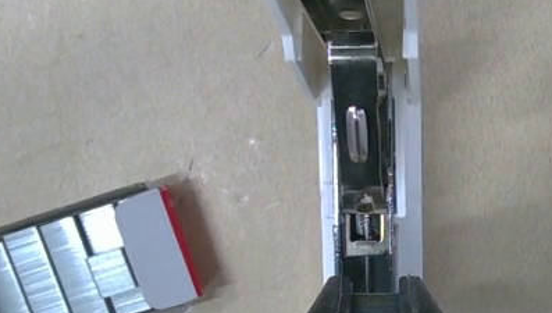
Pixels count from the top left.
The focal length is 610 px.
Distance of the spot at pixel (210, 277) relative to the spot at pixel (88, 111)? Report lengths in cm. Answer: 6.4 cm
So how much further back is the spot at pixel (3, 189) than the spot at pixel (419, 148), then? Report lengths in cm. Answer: 4.6 cm
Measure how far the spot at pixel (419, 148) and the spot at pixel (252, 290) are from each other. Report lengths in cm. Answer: 7.1 cm
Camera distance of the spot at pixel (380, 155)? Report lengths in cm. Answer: 14.3 cm
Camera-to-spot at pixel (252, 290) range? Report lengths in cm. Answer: 19.3 cm
